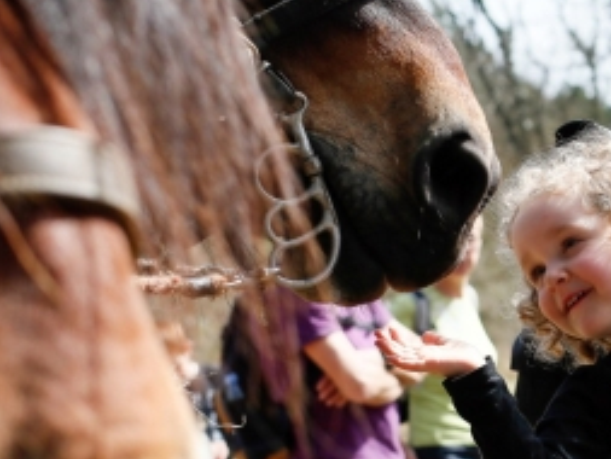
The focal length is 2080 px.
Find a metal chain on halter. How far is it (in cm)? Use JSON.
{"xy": [271, 218], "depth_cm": 193.7}
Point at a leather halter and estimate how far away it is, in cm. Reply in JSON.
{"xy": [291, 119], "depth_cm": 204.6}
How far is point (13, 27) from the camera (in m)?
1.433
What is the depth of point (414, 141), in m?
2.083
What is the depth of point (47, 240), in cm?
140.3
